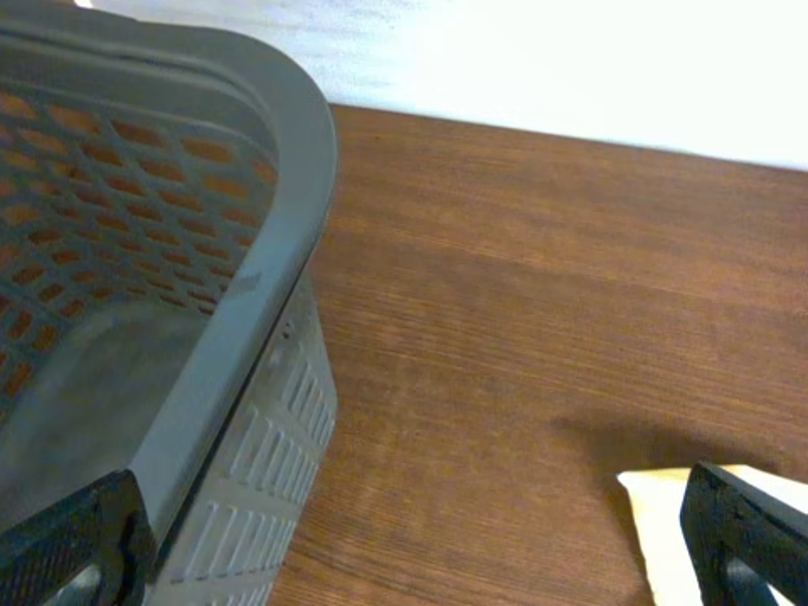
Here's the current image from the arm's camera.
pointing at the grey basket @ (x=106, y=145): required horizontal and vertical move
In millimeters, please. 151 millimeters to the left; 25 millimeters up
How far forward is the grey basket @ (x=106, y=145), measured from the fingertips along where the gripper points in millimeters? 201 millimeters
